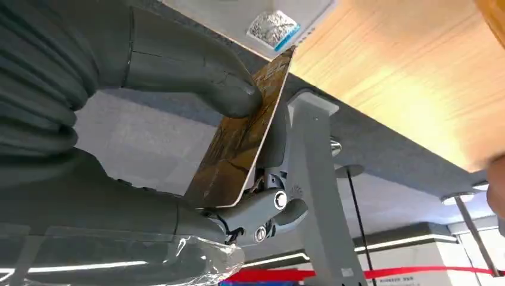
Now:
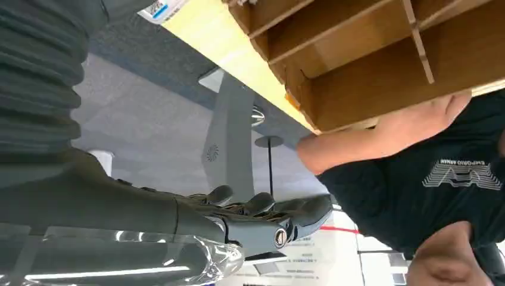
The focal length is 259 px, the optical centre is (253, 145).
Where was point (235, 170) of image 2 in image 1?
[325, 211]
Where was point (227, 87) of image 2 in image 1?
[299, 121]
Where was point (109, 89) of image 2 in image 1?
[186, 141]
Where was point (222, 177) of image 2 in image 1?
[311, 221]
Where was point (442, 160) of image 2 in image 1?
out of view
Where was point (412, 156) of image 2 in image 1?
out of view
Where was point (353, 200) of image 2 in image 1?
out of view
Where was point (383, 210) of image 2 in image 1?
out of view
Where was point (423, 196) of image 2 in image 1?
out of view
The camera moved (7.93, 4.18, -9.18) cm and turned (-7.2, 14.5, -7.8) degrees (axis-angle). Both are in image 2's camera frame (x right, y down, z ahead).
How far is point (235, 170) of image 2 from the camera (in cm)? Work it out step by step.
Match in image 1: (325, 211)
Lens distortion: small
Corrected for the turn = (325, 211) rotated by (7.2, -14.5, 7.8) degrees = (250, 180)
Parallax in x = 250 − 235 = 15 px
Pixels from centre = 250 − 253 = -3 px
Depth = (focal length × move right − pixels from centre × move ahead) ÷ parallax = (259 × 7.93 − (-3) × (-9.18)) ÷ 15 = (2053.87 − 27.54) ÷ 15 = 2026.33 ÷ 15 = 135.1 cm
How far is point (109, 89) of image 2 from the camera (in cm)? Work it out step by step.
Match in image 1: (186, 141)
Lens distortion: small
Corrected for the turn = (186, 141) rotated by (7.2, -14.5, 7.8) degrees = (112, 91)
Parallax in x = 112 − 109 = 3 px, too small to triangulate
Depth by eye ≈ 171.7 cm
